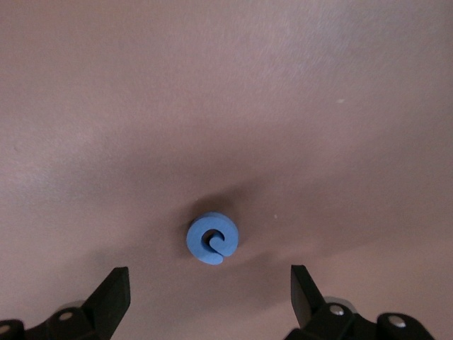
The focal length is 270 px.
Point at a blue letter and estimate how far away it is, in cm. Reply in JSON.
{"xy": [212, 239], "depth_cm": 16.8}
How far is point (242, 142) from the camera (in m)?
0.161
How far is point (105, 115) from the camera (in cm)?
15.9
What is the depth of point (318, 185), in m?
0.166
